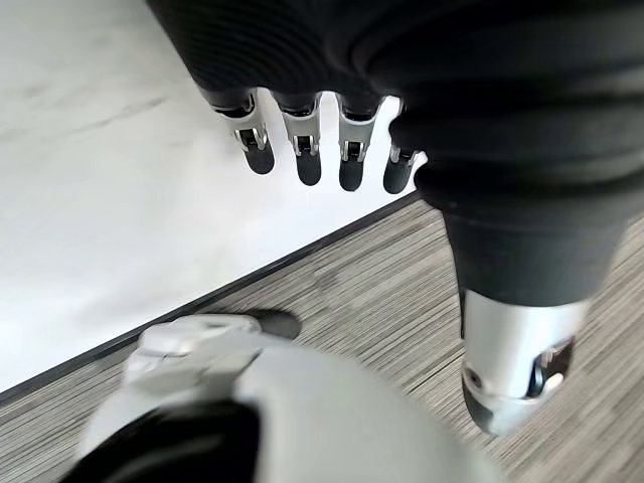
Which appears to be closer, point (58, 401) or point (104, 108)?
point (104, 108)

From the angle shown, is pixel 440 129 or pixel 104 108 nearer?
pixel 440 129

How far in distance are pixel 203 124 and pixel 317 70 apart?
0.208 meters

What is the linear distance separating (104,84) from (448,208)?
0.743ft

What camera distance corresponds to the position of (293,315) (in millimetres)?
596

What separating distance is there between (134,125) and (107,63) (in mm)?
42

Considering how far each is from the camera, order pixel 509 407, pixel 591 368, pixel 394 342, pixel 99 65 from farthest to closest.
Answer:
pixel 591 368 → pixel 394 342 → pixel 99 65 → pixel 509 407

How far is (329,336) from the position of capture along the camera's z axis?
60.7 cm

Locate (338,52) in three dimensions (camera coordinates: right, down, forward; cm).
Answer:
(0.2, -3.6, 5.6)

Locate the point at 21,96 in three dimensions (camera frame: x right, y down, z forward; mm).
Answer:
(-175, -93, 179)

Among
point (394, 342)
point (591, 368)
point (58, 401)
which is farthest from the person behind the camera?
point (591, 368)

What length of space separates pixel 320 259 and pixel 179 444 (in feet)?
1.676

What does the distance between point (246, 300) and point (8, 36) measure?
459 millimetres

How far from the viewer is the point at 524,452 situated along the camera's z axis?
0.692m

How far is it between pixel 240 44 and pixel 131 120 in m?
0.204

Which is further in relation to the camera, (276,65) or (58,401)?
(58,401)

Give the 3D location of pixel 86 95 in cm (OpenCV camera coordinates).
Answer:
(-14.8, -10.0, 19.4)

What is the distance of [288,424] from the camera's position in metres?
0.131

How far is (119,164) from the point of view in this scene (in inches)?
9.43

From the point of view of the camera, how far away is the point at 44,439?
46.7cm

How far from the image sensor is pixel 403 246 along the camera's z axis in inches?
27.27

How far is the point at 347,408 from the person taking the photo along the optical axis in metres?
0.148

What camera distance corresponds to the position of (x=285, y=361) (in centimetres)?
16.4
